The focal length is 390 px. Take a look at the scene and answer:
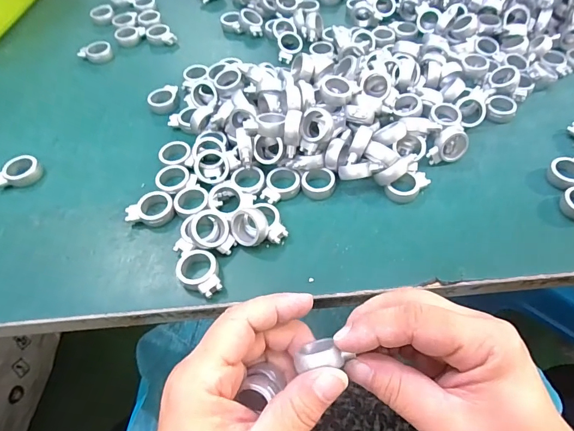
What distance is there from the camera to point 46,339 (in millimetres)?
930

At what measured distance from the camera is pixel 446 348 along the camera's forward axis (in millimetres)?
166

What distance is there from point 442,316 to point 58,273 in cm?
25.1

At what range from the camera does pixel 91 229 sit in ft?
0.972

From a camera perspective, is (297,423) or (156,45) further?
(156,45)

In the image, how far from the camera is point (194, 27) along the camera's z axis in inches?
17.69

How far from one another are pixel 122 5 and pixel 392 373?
50.1 cm

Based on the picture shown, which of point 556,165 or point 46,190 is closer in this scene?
point 556,165

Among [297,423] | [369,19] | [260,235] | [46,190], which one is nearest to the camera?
[297,423]

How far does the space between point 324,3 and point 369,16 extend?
0.067 metres

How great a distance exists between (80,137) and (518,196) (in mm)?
367

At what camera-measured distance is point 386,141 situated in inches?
11.33

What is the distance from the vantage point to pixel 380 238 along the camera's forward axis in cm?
26.9

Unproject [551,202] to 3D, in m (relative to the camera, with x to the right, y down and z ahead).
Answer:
(0.196, -0.009, 0.271)

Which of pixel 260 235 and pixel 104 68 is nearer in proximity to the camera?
pixel 260 235

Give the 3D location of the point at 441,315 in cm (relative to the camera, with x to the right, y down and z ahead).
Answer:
(7.0, 4.5, 17.0)

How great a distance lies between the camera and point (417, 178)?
0.285 metres

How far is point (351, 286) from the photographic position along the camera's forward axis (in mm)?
252

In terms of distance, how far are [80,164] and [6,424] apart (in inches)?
28.44

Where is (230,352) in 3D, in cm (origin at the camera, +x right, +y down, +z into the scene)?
(-2.6, 6.4, 18.4)

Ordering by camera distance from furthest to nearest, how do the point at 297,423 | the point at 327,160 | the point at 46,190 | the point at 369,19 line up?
1. the point at 369,19
2. the point at 46,190
3. the point at 327,160
4. the point at 297,423

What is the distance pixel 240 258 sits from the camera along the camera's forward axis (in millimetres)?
271

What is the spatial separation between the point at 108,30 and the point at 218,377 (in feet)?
1.377
